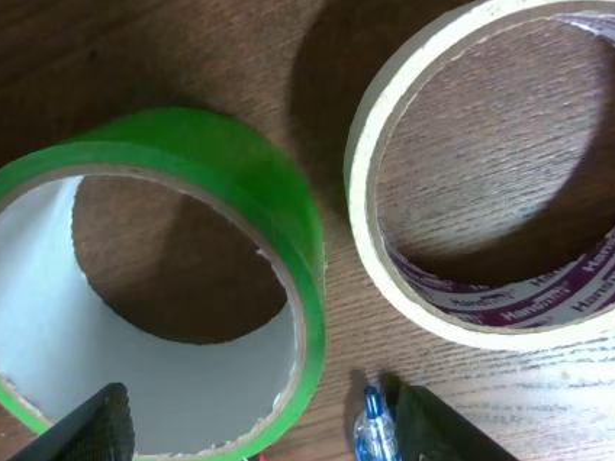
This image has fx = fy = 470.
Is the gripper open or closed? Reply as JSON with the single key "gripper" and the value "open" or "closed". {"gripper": "open"}
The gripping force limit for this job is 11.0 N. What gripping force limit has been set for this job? 11.0 N
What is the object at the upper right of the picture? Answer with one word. tape
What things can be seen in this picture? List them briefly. green tape roll, white tape roll, blue pen, gripper fingers, wooden surface
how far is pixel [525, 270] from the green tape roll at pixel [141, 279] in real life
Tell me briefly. 12 centimetres or so.
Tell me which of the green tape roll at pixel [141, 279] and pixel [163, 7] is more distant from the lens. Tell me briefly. The green tape roll at pixel [141, 279], I'd say.
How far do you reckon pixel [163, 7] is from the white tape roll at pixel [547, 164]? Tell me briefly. Somewhere around 12 centimetres.
